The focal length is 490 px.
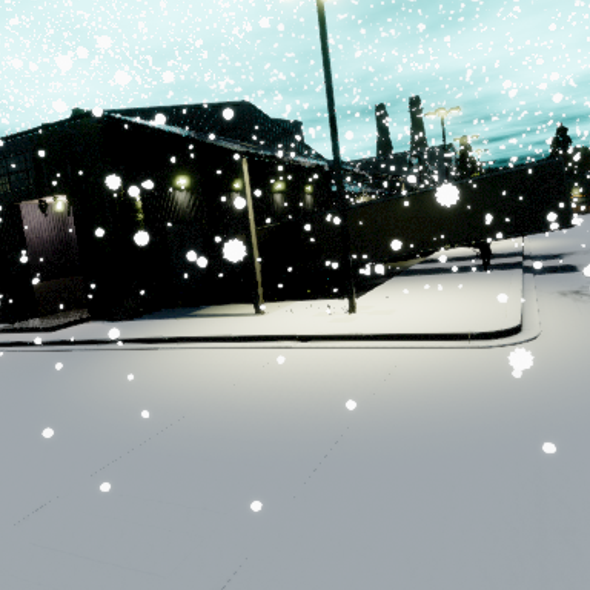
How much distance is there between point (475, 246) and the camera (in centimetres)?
2115

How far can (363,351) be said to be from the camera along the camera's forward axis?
1165cm

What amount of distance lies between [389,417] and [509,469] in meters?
2.14

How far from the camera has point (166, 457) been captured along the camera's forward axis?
7.16m

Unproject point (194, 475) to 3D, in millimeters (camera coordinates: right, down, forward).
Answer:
(-1320, 2351, 6527)

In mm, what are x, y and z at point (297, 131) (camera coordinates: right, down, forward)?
(169, -12072, 35620)

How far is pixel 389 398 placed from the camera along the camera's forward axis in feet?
27.8

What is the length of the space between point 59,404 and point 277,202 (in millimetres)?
22865

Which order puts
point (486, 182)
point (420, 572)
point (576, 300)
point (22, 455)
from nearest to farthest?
point (420, 572) → point (22, 455) → point (576, 300) → point (486, 182)

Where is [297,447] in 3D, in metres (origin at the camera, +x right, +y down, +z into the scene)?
(0.03, 2.12, 6.98)

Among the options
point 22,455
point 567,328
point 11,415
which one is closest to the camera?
point 22,455

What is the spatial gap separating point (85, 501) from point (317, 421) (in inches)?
135

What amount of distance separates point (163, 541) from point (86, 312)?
57.7 feet

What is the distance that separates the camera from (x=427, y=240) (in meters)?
21.8

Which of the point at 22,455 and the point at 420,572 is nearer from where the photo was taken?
the point at 420,572

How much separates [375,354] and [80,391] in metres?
6.68

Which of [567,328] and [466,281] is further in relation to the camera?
[466,281]

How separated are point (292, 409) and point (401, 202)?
15.6 m

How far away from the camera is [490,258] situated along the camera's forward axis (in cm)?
2557

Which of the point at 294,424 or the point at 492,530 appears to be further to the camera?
the point at 294,424

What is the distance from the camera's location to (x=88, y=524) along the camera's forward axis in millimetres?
5653

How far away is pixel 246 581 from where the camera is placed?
4.47 meters

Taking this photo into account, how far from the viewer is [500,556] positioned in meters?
4.41
